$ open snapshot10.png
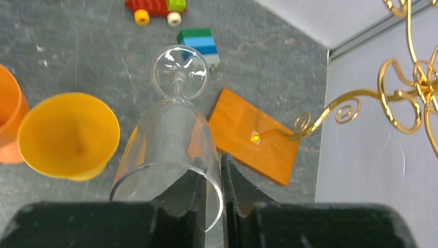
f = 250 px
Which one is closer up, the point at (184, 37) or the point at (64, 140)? I'd say the point at (64, 140).
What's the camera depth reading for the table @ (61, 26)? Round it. I'd estimate 41 cm.
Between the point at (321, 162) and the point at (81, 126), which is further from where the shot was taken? The point at (321, 162) sits farther back.
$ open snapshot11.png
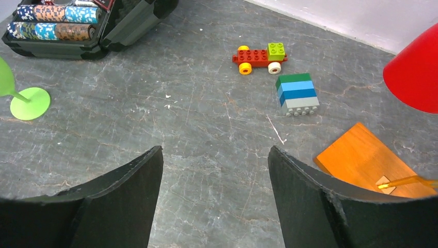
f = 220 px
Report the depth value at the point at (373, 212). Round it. Around 5 cm.
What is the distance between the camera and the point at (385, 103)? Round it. The depth is 46 cm.
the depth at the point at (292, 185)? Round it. It's 10 cm away.
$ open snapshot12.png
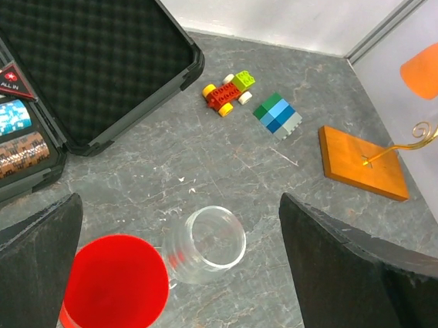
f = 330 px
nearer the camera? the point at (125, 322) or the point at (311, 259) The point at (311, 259) is closest.
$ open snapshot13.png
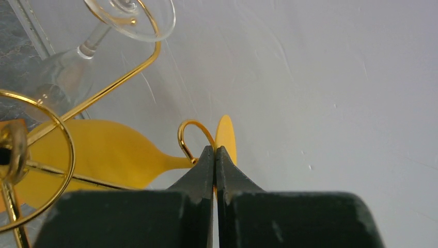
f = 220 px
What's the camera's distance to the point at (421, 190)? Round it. 22 cm, roughly.
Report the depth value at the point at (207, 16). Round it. The camera is 27 cm from the point at (207, 16).
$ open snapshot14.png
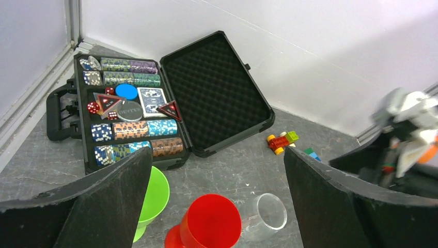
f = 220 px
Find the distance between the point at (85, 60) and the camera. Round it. Roughly 54 cm.
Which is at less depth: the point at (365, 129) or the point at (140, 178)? The point at (140, 178) sits closer.
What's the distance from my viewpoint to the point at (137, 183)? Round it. It's about 12 cm away.
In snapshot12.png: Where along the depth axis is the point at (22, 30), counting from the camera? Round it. Estimated at 45 cm.
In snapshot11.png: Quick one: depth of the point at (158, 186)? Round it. That's 13 cm.
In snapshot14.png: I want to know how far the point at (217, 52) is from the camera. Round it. Roughly 64 cm from the viewpoint.
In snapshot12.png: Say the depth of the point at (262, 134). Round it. Roughly 66 cm.
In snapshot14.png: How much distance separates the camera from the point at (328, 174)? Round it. Estimated at 10 cm.
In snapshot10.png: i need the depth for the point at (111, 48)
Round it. Estimated at 44 cm.
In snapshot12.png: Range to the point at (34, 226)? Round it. The point at (34, 226) sits about 10 cm away.
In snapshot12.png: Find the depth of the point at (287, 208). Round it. Maybe 14 cm.
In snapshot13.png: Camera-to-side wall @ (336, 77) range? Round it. Looks like 23 cm.
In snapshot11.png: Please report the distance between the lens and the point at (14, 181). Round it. It's roughly 40 cm from the lens.
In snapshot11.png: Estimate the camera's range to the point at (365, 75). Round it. 49 cm or so.
